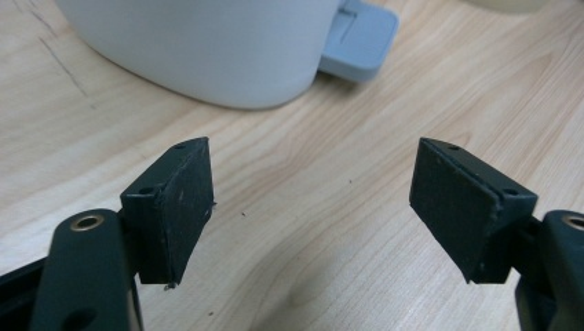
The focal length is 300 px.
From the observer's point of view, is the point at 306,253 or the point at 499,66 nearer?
the point at 306,253

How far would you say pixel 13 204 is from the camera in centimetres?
13.3

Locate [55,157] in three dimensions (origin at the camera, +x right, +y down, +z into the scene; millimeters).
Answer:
(-118, -4, 148)

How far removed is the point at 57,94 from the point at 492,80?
0.295 m

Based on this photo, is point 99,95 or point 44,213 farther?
point 99,95

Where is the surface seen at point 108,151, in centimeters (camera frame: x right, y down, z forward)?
(-9.5, -0.8, 15.4)

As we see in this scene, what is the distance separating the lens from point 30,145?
150mm

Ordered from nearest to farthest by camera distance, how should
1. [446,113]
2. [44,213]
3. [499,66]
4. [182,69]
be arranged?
[44,213], [182,69], [446,113], [499,66]

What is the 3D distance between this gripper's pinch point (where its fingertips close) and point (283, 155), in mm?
60

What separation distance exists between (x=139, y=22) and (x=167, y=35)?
0.016 metres

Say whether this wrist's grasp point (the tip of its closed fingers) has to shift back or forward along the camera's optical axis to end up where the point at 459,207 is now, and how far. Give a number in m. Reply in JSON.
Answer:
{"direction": "back", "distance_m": 0.041}

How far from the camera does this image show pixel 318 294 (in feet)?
0.426

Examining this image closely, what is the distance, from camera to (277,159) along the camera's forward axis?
0.165 m

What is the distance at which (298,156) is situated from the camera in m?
0.167

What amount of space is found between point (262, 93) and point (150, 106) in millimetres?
66

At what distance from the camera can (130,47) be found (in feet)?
0.539

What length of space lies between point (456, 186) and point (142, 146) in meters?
0.148

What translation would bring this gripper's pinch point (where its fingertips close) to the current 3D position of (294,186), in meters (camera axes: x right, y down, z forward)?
(-0.004, 0.016, 0.049)

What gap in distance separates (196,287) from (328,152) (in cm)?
9.6

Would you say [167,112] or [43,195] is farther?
[167,112]

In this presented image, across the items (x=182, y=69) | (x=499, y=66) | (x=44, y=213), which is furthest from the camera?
(x=499, y=66)

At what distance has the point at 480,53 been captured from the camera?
24.6 centimetres

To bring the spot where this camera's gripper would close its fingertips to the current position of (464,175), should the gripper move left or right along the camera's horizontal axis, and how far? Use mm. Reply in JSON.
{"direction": "right", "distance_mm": 33}

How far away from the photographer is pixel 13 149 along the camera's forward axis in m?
0.147

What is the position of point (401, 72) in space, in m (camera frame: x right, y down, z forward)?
(0.080, -0.068, 0.219)

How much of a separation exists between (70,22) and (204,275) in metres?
0.176

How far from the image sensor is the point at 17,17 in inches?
7.79
